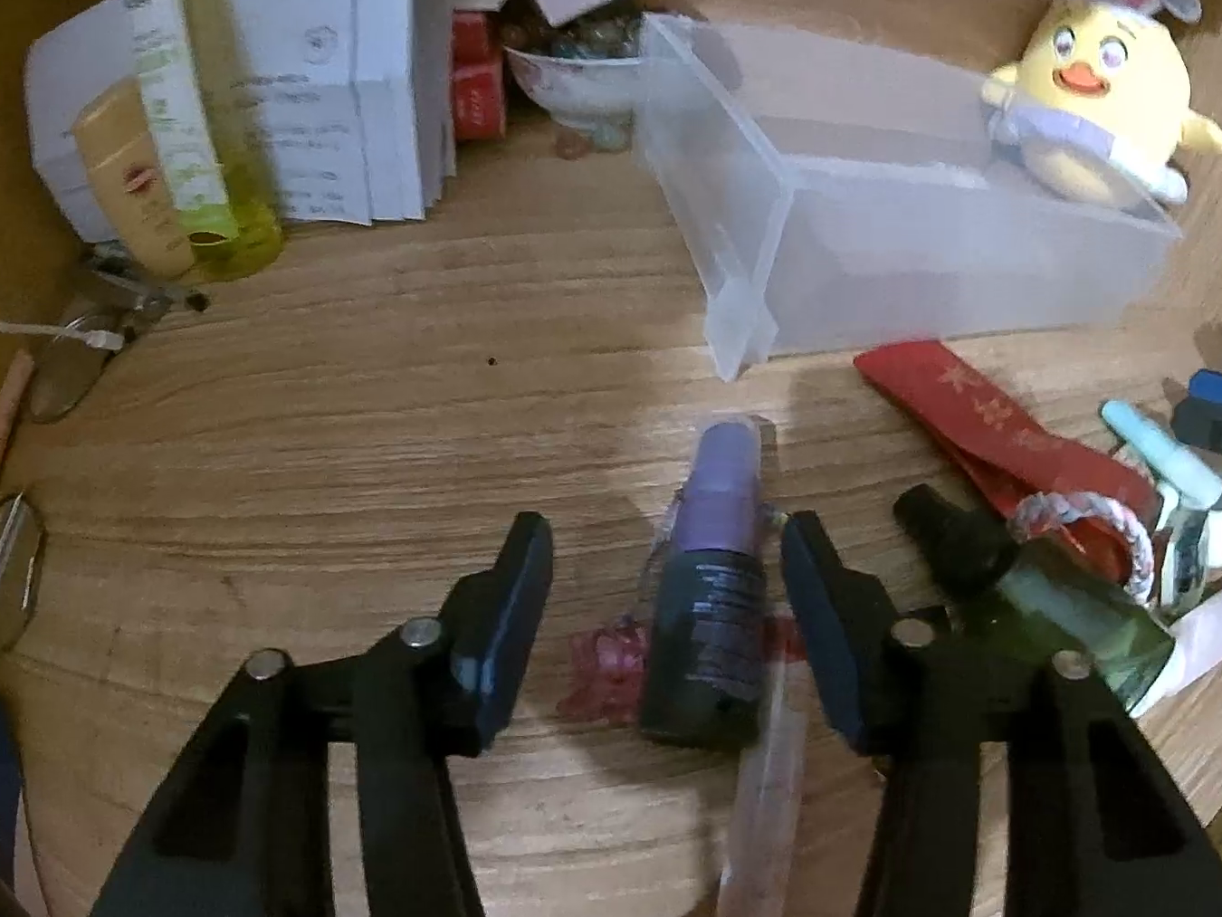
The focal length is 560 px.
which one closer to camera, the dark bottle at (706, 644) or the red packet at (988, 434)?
dark bottle

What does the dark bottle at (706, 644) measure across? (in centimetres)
2.4

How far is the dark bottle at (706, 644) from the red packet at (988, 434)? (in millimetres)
122

